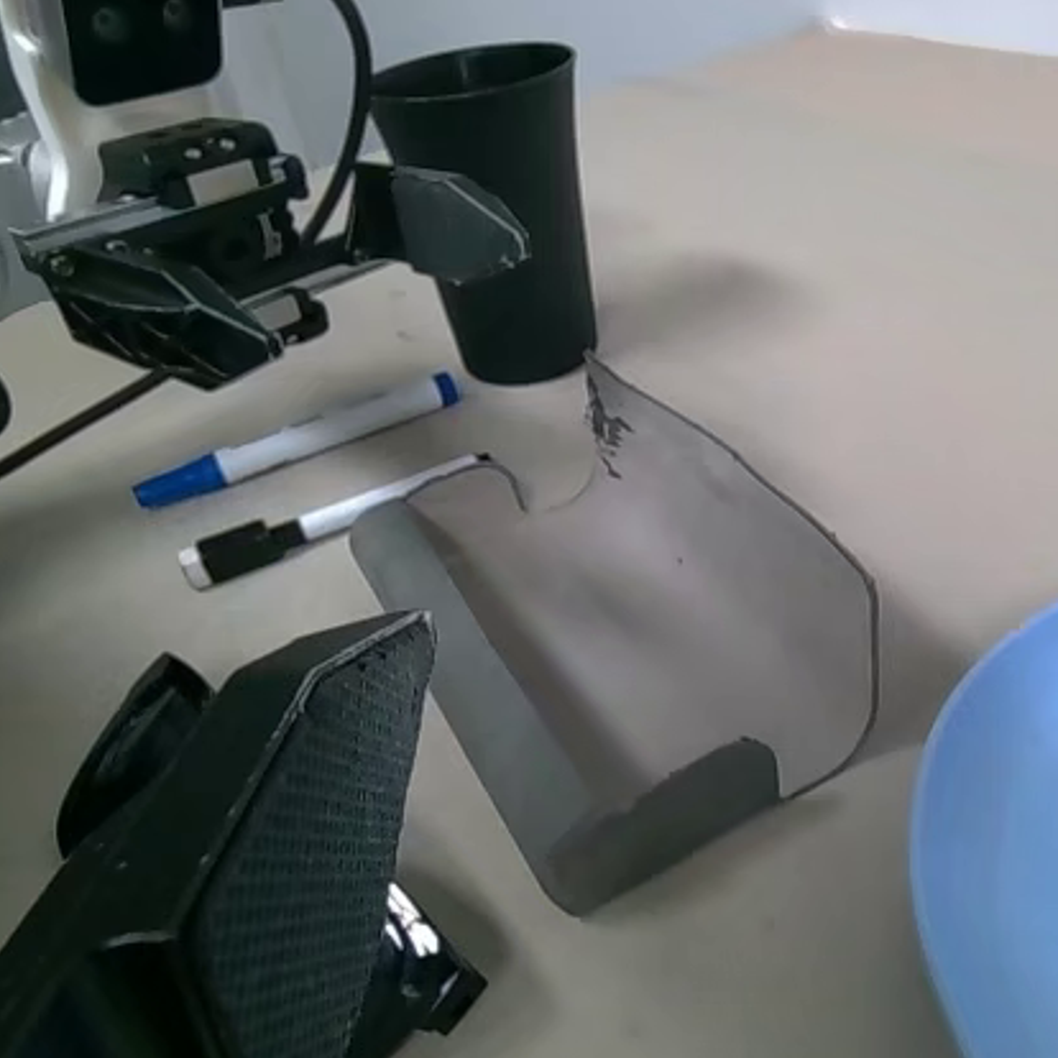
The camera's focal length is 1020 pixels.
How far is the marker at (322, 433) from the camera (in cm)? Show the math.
True span ~ 12.9 cm
Opposite edges: (136, 499), (457, 386)
Apparent span = sqrt((457 - 136)**2 + (499 - 386)**2) = 340 px
Distance = focal length * true span / apparent span = 1020 * 12.9 / 340 = 38.7 cm
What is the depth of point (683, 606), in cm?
30.4
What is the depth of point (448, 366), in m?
0.458
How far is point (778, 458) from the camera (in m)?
0.364
